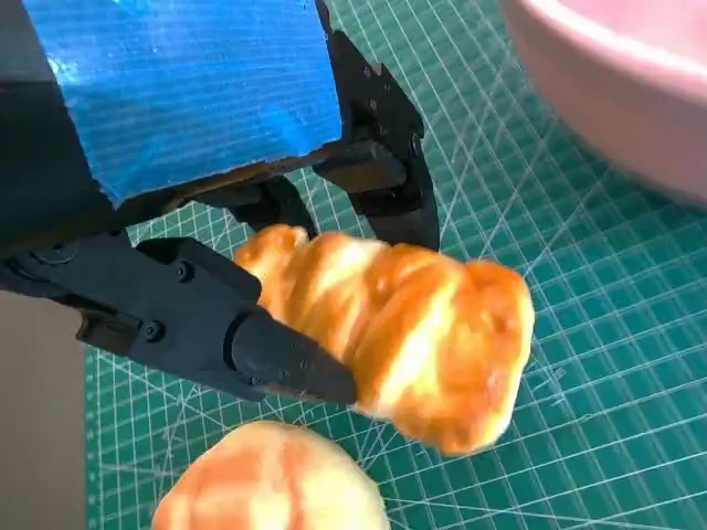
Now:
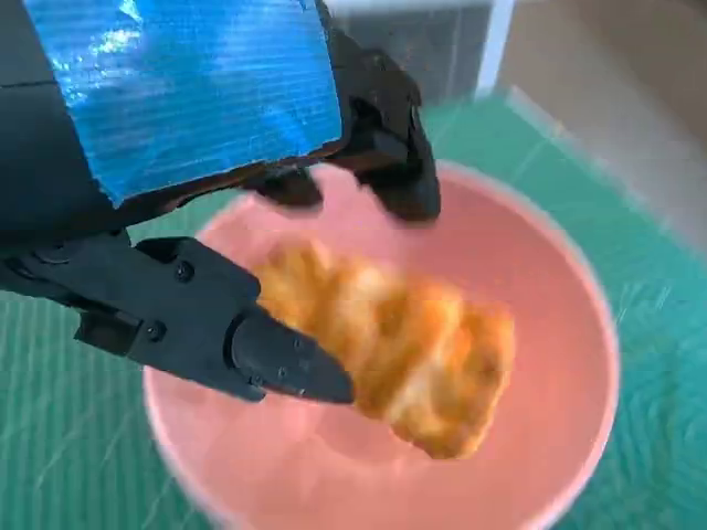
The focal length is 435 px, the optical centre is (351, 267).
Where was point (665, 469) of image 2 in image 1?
out of view
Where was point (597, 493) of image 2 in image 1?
out of view
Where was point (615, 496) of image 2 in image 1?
out of view
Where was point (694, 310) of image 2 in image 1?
out of view
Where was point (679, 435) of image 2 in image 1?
out of view
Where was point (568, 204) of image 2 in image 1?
out of view
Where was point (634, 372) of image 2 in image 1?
out of view
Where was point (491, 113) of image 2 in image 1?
out of view
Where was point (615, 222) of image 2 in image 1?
out of view
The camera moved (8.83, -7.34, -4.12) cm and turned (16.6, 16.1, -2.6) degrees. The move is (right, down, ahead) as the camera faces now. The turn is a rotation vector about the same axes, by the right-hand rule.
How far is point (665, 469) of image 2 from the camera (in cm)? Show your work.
In image 1: out of view, so can't triangulate
Estimated depth ≈ 22.7 cm
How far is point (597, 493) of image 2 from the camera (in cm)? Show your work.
In image 1: out of view, so can't triangulate
Estimated depth ≈ 22.4 cm
